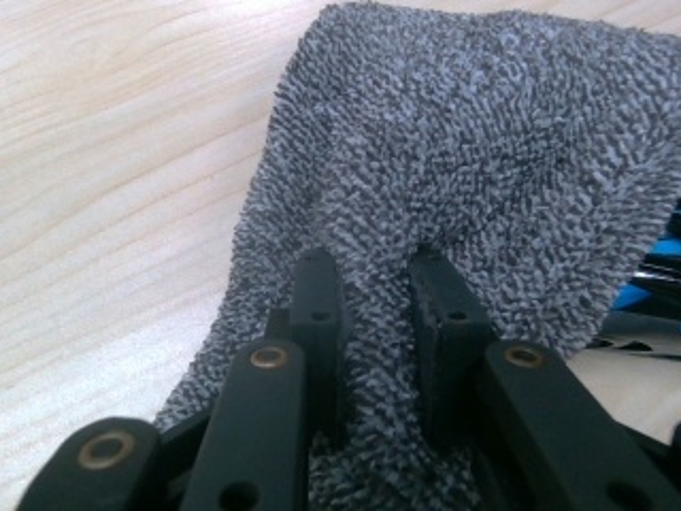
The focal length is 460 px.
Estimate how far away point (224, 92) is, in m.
0.167
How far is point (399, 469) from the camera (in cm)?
8.1
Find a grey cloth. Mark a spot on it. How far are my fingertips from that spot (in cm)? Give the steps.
Where the fingertips would meet: at (363, 286), depth: about 11.4 cm
Grey cloth: at (499, 179), depth: about 9.7 cm
Ahead = object depth - fingertip depth = 9.7 - 11.4 = -1.7 cm
Right of the fingertips: about 2.7 cm
Down from the fingertips: about -2.3 cm
Distance = sqrt(ahead^2 + right^2 + down^2) = sqrt((-1.7)^2 + 2.7^2 + (-2.3)^2) = 3.9 cm
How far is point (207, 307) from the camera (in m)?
0.144
